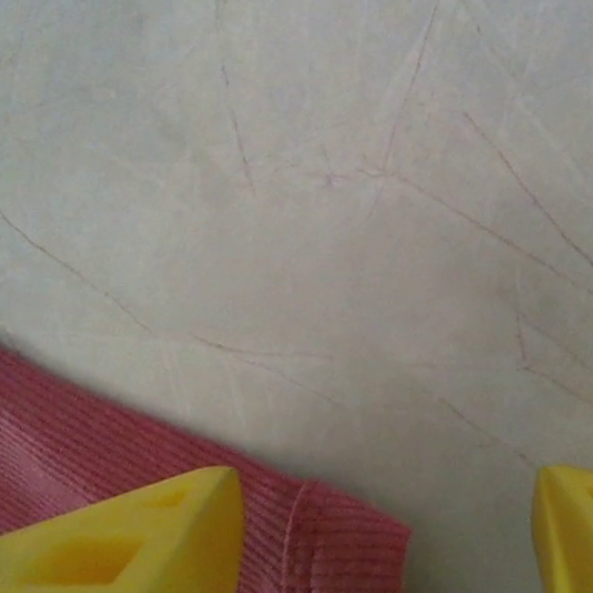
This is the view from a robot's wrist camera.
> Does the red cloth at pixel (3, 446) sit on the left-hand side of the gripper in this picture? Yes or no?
Yes.
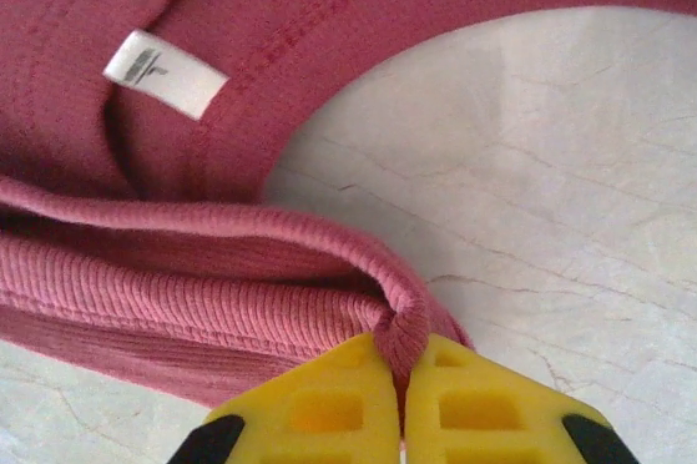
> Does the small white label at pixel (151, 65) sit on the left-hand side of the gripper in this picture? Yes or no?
Yes.
